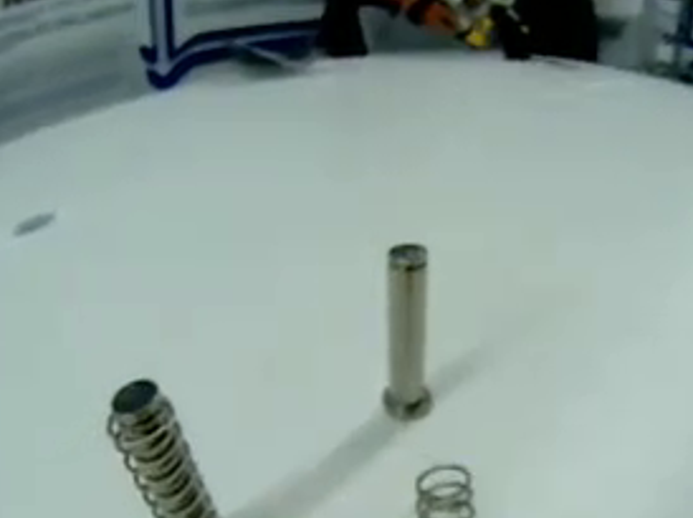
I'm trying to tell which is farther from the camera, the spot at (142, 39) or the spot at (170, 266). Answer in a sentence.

From the camera's viewpoint, the farther of the spot at (142, 39) and the spot at (170, 266) is the spot at (142, 39).

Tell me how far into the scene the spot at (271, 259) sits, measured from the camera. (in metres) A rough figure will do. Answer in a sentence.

Looking through the camera, the spot at (271, 259) is about 0.29 m away.

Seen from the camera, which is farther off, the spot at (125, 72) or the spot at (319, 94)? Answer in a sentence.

Seen from the camera, of the spot at (125, 72) and the spot at (319, 94) the further one is the spot at (125, 72).

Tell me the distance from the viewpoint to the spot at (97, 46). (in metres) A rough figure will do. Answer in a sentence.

The distance from the camera to the spot at (97, 46) is 0.90 m.

